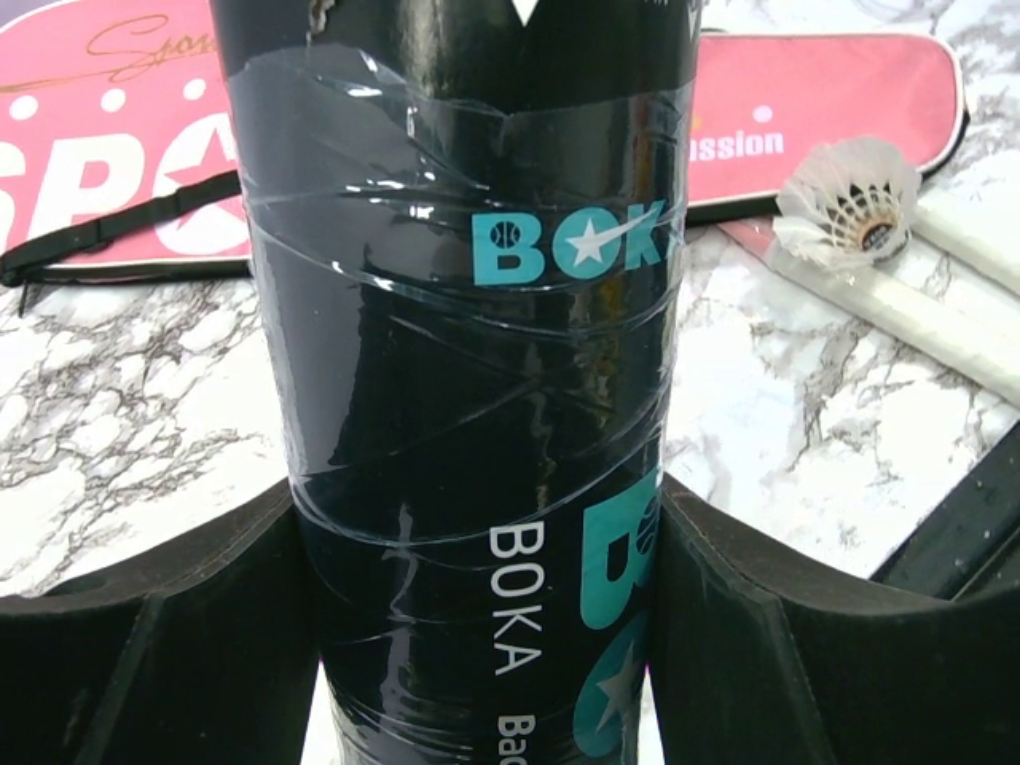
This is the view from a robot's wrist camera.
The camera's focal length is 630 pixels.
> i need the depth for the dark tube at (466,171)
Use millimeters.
The dark tube at (466,171) sits about 71 mm away.
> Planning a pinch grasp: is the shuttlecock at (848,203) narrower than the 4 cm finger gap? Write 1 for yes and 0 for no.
0
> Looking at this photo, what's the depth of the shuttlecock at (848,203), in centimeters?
Depth: 32.4 cm.
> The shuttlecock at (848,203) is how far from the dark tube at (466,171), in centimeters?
Just about 32.0 cm.
